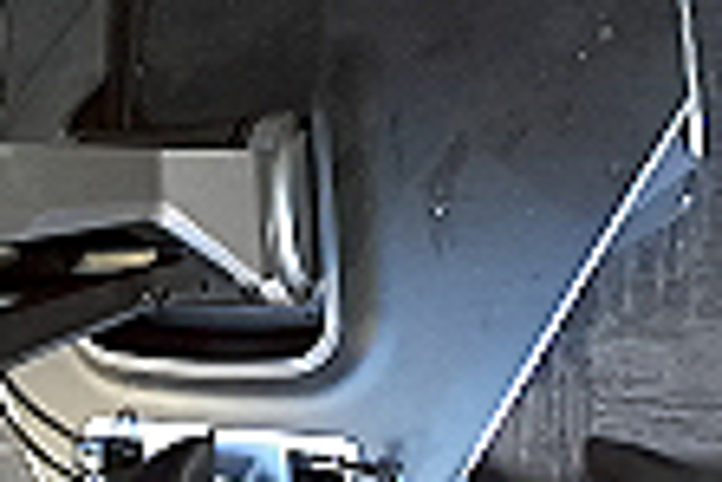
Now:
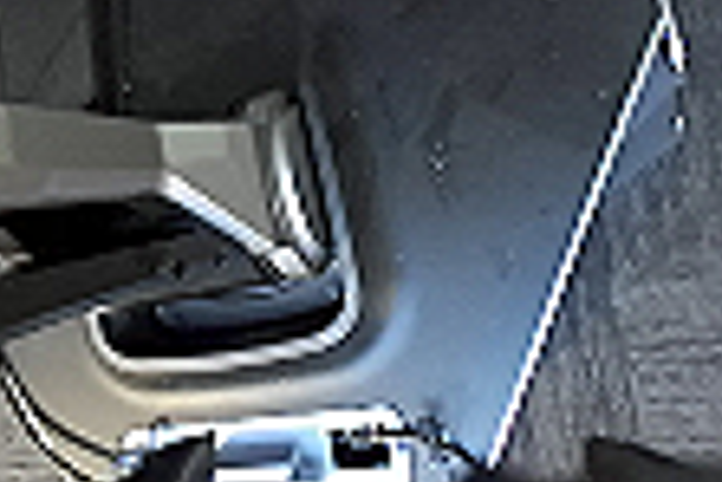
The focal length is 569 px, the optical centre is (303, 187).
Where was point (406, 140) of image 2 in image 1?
[410, 180]
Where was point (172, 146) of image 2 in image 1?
[172, 175]
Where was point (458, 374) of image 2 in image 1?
[424, 420]
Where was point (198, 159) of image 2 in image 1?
[197, 189]
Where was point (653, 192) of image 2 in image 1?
[648, 251]
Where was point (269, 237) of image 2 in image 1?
[257, 271]
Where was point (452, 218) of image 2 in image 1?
[443, 265]
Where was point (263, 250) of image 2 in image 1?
[249, 282]
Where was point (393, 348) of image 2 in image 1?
[366, 383]
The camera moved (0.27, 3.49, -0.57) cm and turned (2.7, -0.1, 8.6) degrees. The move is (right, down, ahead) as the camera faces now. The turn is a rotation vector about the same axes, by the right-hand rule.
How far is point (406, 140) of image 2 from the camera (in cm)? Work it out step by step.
In image 1: (410, 180)
Lens distortion: small
Corrected for the turn = (410, 180) rotated by (-2.7, 0.1, -8.6) degrees = (411, 191)
Parallax in y = 191 - 140 = 51 px
Pixels from centre = 191 - 187 = 4 px
Depth = (focal length × move down - pixels from centre × move ahead) / parallax = (569 × 3.49 - 4 × (-0.57)) / 51 = (1985.81 - (-2.28)) / 51 = 1988.09 / 51 = 39.0 cm
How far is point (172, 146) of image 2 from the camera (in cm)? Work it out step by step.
In image 1: (172, 175)
Lens distortion: small
Corrected for the turn = (172, 175) rotated by (-2.7, 0.1, -8.6) degrees = (175, 221)
Parallax in y = 221 - 146 = 75 px
Pixels from centre = 221 - 187 = 34 px
Depth = (focal length × move down - pixels from centre × move ahead) / parallax = (569 × 3.49 - 34 × (-0.57)) / 75 = (1985.81 - (-19.38)) / 75 = 2005.19 / 75 = 26.7 cm
